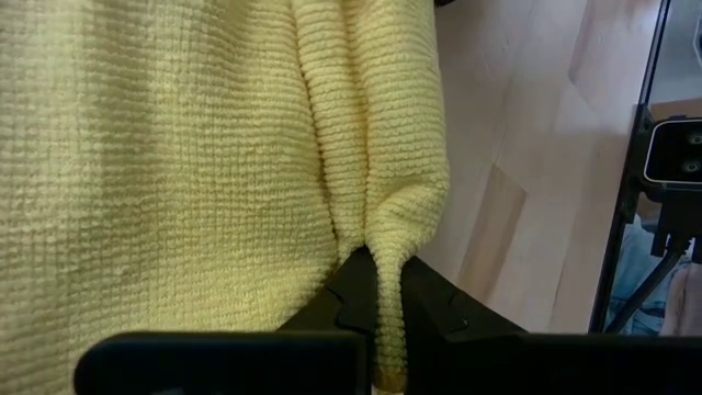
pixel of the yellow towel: (386, 288)
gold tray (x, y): Not in frame
